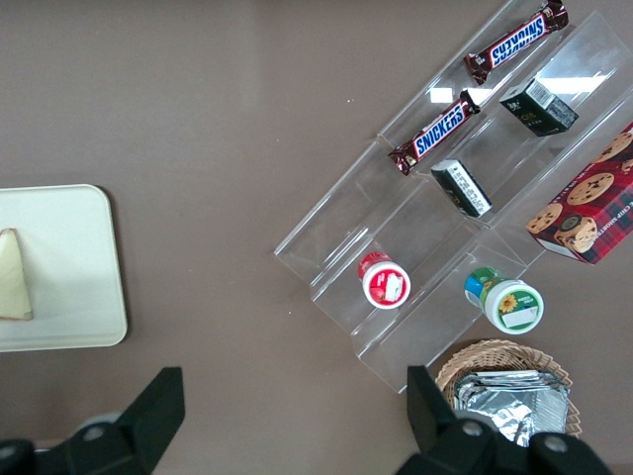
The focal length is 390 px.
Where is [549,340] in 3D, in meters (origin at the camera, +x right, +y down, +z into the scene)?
(0.354, 0.166, 0.617)

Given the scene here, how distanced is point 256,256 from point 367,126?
256mm

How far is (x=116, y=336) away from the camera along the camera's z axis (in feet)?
2.049

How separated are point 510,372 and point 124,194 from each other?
632 mm

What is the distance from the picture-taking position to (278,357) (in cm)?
62.7

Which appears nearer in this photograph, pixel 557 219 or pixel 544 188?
pixel 557 219

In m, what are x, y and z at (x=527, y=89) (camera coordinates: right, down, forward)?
(0.224, -0.159, 0.432)

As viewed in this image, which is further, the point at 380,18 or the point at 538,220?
the point at 380,18

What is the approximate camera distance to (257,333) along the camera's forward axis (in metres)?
0.621

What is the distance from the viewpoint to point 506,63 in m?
0.537

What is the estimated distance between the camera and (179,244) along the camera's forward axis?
1.970ft

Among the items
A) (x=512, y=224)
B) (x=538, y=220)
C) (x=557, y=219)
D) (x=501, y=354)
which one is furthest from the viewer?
(x=501, y=354)

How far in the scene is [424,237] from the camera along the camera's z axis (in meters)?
0.595

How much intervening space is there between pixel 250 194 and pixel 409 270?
0.267m

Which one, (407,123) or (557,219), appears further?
(407,123)

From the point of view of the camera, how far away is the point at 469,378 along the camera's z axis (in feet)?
1.939

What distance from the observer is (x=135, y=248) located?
0.603 m

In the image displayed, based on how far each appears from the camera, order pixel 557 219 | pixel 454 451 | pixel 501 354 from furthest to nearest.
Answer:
pixel 501 354 > pixel 557 219 > pixel 454 451

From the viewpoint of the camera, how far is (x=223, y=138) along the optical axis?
0.575m

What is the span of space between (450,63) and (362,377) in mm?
490

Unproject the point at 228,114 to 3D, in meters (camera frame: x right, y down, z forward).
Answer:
(-0.136, -0.174, 0.569)

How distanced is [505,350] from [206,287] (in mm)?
467

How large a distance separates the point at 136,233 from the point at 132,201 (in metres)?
0.048
